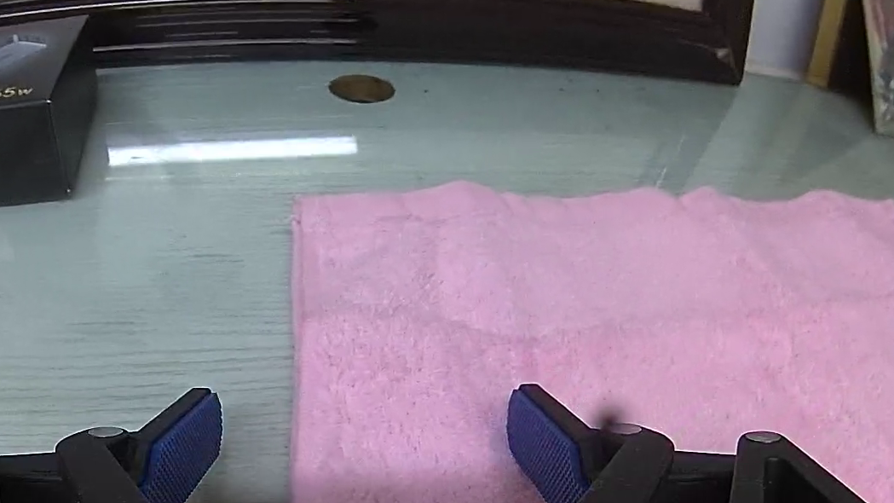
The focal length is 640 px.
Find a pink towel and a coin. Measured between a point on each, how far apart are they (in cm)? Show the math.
Pink towel: at (607, 320), depth ≈ 19.2 cm
Coin: at (360, 88), depth ≈ 33.5 cm
Gap in the image plane ≈ 13.5 cm
Depth gap = 33.5 - 19.2 = 14.3 cm
Total distance = √(gap in the image plane² + depth gap²) = √(13.5² + 14.3²) = 19.7 cm
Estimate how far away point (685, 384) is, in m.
0.172
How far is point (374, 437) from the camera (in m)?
0.159
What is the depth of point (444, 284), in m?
0.204
